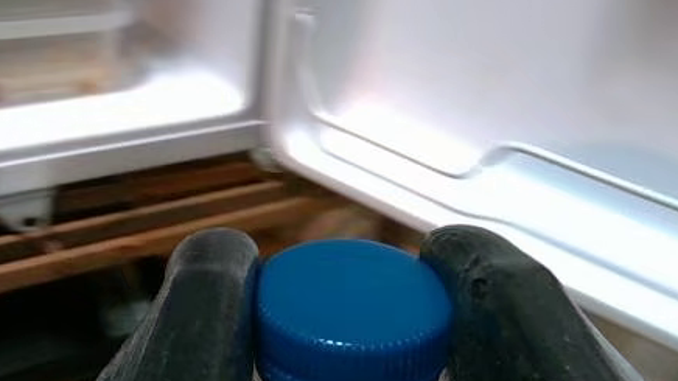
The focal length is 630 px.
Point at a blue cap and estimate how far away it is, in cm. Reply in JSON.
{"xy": [353, 328], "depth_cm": 7.9}
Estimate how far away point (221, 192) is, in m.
0.456
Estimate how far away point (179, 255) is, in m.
0.088
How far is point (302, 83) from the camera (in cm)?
39.1
